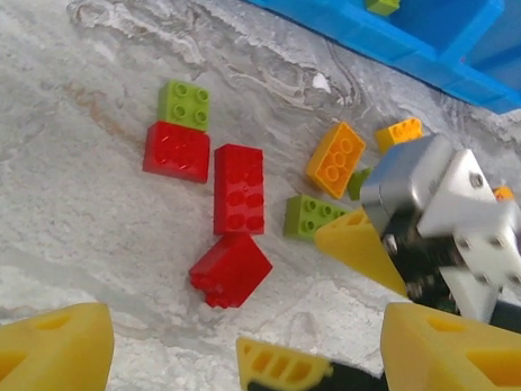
Estimate the straight-line distance from the gripper tips to the lime green lego at (x=183, y=104). roughly 9.0 inches
